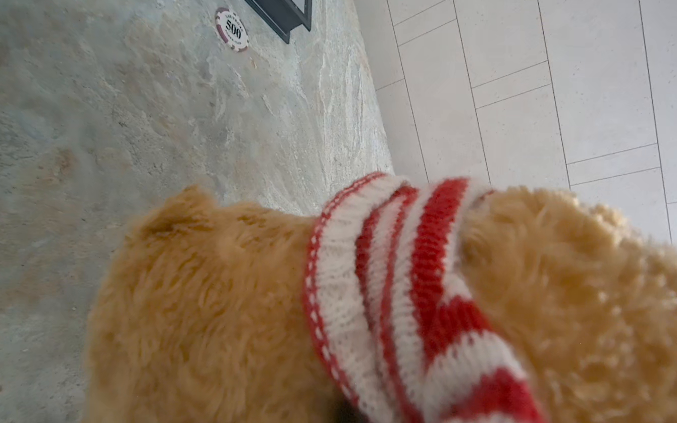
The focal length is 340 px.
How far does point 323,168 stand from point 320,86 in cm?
12.0

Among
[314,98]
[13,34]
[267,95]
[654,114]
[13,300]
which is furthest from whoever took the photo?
[654,114]

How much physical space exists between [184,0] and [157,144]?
0.14 m

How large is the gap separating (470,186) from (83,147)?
25.5cm

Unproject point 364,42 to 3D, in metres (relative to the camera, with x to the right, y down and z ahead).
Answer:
(0.056, -0.338, 0.737)

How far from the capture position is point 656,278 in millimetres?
64

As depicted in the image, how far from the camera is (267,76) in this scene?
407 millimetres

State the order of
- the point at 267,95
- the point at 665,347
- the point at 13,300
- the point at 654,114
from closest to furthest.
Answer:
1. the point at 665,347
2. the point at 13,300
3. the point at 267,95
4. the point at 654,114

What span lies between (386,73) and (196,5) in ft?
1.53

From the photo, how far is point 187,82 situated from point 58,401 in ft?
0.79

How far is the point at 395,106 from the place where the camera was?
73.6cm

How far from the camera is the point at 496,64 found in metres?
0.63

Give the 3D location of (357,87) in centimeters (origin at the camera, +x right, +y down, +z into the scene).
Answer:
(3.4, -20.6, 61.1)

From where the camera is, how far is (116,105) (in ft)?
0.85

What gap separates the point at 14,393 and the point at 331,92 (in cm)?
46.1

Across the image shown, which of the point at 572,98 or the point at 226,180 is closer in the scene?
the point at 226,180

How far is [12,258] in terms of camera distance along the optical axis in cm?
19.8

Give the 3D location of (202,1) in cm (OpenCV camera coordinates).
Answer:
(-13.3, -19.3, 34.8)

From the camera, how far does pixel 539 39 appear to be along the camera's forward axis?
0.59 meters

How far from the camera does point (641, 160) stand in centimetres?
55.1

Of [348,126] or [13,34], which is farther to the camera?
[348,126]

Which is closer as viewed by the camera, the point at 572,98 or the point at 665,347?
the point at 665,347

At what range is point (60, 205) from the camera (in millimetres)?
221
